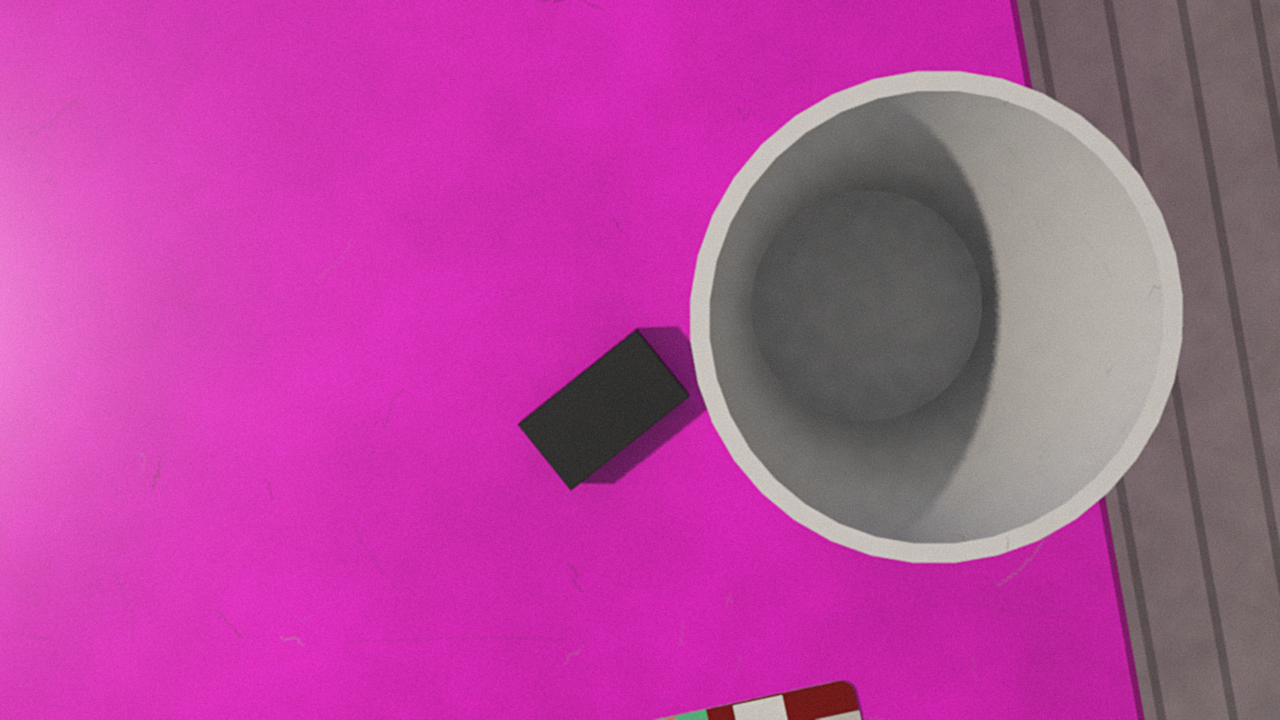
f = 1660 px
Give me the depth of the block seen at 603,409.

338 millimetres

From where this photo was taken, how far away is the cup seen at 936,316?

345 millimetres

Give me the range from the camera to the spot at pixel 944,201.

333 millimetres

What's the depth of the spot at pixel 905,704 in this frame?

353 millimetres

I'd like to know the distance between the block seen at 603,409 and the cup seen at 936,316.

72 millimetres

